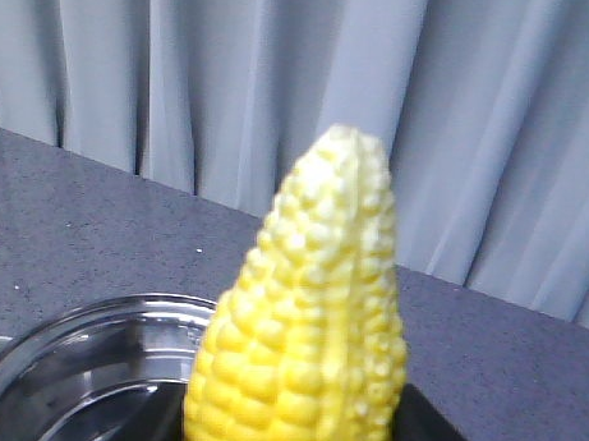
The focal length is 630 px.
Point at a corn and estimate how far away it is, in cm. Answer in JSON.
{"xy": [298, 377], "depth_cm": 9.0}
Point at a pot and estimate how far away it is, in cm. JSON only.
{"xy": [60, 386], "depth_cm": 49.0}
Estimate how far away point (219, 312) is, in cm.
10.3
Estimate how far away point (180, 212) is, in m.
0.84
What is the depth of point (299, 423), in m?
0.09
